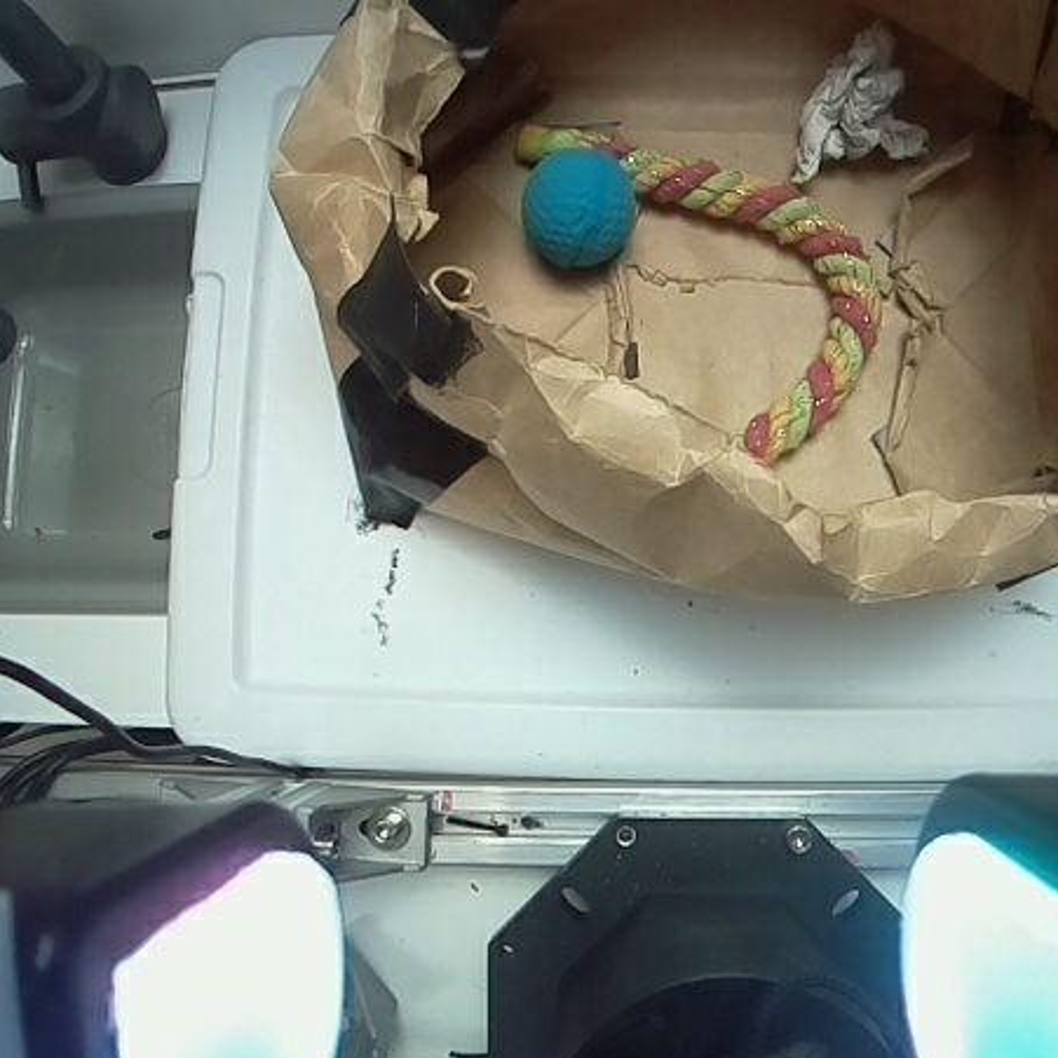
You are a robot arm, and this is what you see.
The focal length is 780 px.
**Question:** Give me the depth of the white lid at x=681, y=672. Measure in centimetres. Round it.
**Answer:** 29 centimetres

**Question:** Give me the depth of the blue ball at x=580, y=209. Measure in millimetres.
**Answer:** 276 millimetres

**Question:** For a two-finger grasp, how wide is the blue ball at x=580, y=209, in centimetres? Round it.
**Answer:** 4 centimetres

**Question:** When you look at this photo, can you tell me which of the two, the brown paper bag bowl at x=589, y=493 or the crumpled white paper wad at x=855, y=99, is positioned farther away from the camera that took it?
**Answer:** The crumpled white paper wad

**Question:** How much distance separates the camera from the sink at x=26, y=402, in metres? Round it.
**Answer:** 0.31 metres

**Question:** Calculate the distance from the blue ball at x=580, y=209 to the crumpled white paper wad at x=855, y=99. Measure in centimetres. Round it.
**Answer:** 11 centimetres

